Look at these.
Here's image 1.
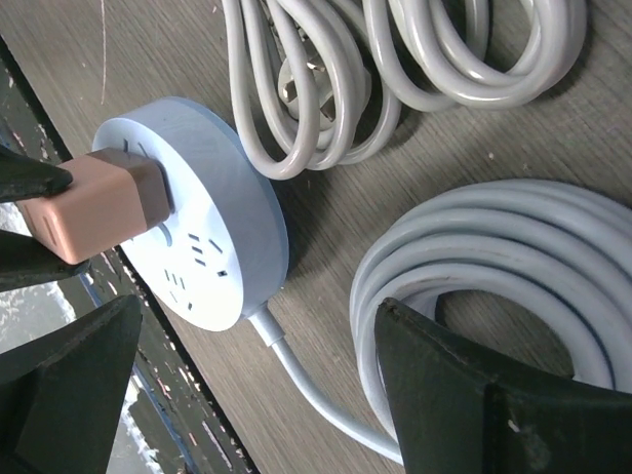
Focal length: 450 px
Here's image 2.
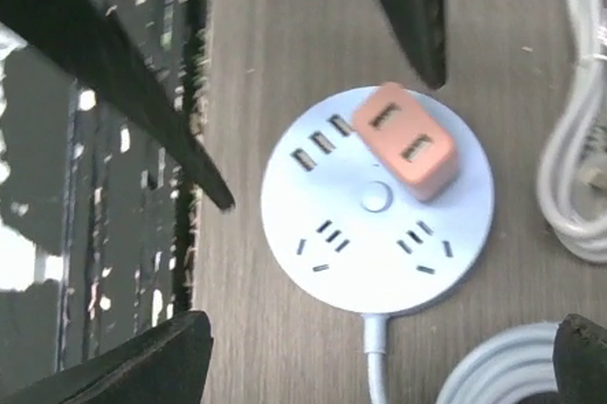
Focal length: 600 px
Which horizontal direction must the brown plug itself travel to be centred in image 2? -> left
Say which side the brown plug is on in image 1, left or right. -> left
